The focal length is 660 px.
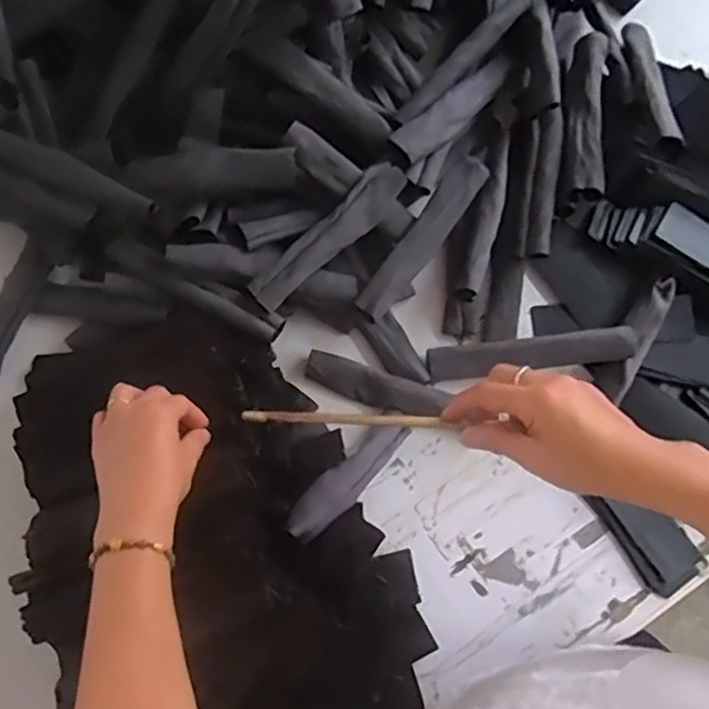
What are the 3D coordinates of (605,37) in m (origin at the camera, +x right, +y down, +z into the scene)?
(0.258, -0.330, 0.770)

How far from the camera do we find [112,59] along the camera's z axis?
0.589m

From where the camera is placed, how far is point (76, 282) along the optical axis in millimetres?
671

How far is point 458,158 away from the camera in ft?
2.325

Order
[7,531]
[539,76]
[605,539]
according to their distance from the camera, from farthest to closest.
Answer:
[539,76] > [605,539] > [7,531]

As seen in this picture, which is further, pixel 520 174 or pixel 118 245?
pixel 520 174

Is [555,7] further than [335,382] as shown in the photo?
Yes

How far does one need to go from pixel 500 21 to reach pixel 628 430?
1.564 ft

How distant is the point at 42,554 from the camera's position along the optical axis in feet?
1.724

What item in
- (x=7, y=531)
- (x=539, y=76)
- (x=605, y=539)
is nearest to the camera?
(x=7, y=531)

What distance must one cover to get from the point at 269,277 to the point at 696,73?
0.546 m

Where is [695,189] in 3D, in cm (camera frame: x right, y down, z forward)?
(33.1, -15.9, 72.6)

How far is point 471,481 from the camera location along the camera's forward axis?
665mm

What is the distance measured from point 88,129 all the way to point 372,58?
0.310m

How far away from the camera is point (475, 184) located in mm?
695

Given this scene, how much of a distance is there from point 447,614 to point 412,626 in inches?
2.02

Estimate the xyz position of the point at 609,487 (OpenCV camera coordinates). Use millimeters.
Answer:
(167, 91, 465)

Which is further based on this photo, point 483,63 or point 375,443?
point 483,63

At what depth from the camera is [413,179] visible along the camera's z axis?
0.682 meters

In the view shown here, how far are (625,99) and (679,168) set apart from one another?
94 millimetres

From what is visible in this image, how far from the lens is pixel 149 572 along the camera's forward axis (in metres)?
0.406

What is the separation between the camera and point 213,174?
64.1 cm

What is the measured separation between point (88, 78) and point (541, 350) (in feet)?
1.642
